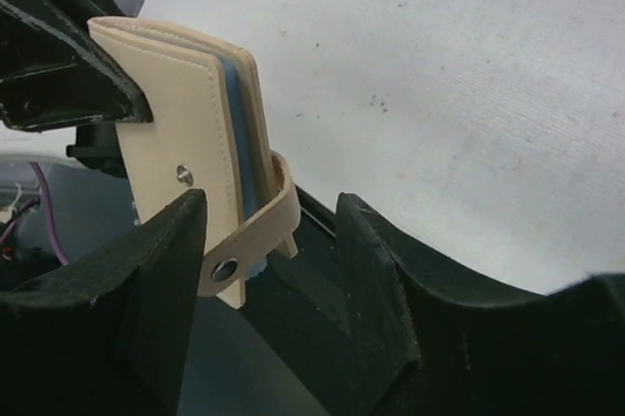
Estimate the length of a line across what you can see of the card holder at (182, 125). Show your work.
Real size ≈ 11.0 cm
Edge pixels: (167, 23), (244, 301)
Apparent size = √((244 - 167)² + (301 - 23)²) = 288 px
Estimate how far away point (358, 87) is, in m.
0.476
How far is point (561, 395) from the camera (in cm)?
3.9
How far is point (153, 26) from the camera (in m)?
0.168
